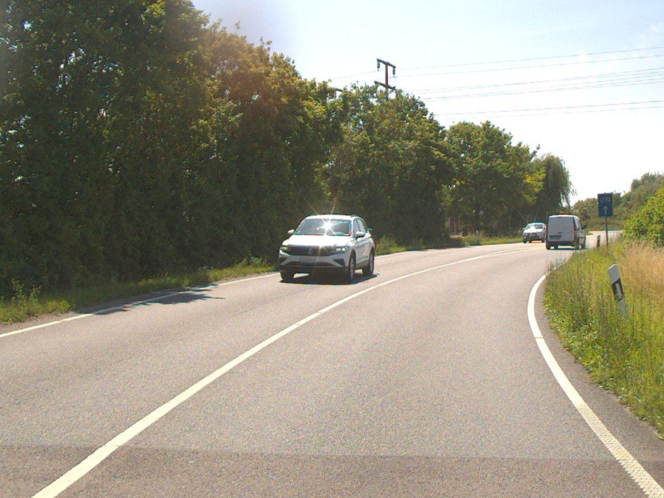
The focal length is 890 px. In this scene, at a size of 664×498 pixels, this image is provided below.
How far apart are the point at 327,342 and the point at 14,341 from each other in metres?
3.91

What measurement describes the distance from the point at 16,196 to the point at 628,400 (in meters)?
14.0

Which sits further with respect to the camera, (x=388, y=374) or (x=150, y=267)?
(x=150, y=267)

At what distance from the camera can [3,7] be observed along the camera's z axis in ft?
59.6

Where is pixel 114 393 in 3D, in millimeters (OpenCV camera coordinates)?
(-1943, 1235, 8230)

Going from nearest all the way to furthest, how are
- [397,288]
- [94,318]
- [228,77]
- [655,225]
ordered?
1. [94,318]
2. [397,288]
3. [655,225]
4. [228,77]

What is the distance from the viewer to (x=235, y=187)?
29281 millimetres

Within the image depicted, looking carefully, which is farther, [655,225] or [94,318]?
[655,225]

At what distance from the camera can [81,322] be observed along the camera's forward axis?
13.5 m

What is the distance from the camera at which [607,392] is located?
8383 mm

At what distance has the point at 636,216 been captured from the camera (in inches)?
1169

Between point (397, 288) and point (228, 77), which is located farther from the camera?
point (228, 77)

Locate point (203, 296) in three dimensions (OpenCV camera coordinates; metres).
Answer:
(-2.54, 0.90, 18.10)

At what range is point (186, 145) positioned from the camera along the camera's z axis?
26.3 m

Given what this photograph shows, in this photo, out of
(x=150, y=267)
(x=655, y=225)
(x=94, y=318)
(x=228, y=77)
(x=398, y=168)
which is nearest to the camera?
(x=94, y=318)

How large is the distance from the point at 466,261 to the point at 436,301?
15.7 metres

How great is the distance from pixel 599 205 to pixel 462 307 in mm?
19819

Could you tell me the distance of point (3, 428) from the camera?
6.89 metres

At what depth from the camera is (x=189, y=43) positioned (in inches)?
820

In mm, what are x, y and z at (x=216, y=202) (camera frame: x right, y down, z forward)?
(-3459, -1341, 27146)

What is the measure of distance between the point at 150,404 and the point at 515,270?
22.5 metres

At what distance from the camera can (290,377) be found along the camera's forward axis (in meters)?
9.17

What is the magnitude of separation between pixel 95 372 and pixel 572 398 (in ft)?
15.6
